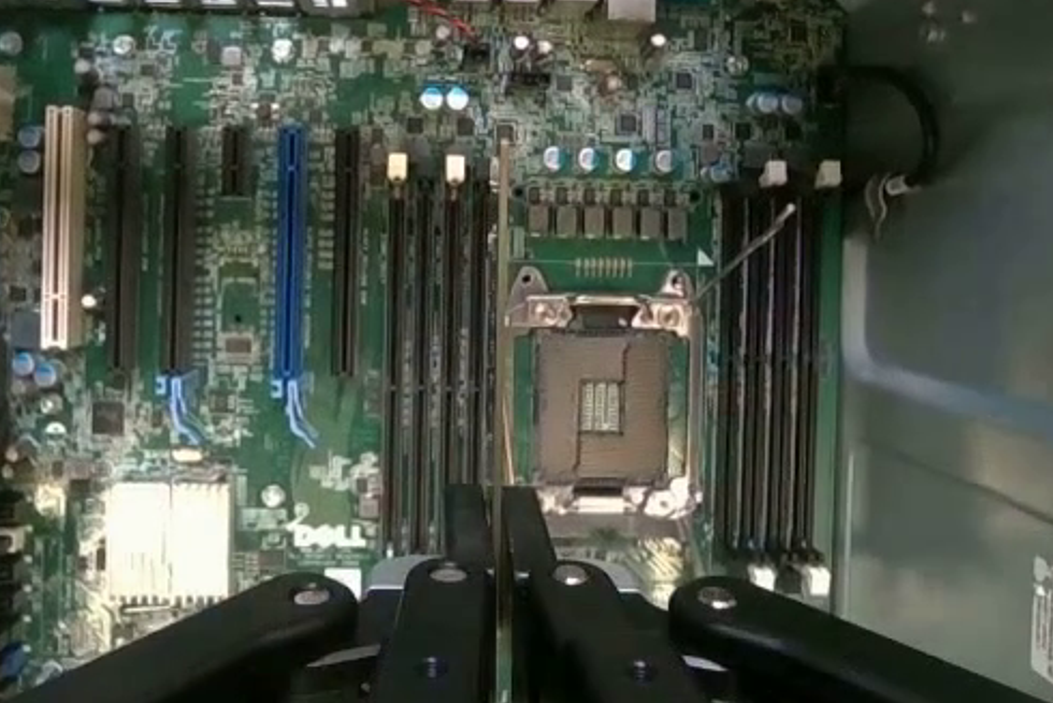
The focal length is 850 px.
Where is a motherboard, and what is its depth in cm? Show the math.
Pixel: (314, 274)
Endpoints: (11, 346), (834, 287)
Apparent span = sqrt((834 - 11)^2 + (346 - 287)^2) = 825 px
Physical span: about 30.4 cm
Distance from the camera = focal length * physical span / apparent span = 850 * 30.4 / 825 = 31.3 cm
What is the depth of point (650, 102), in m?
0.316
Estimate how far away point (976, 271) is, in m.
0.247
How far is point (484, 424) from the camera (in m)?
0.312
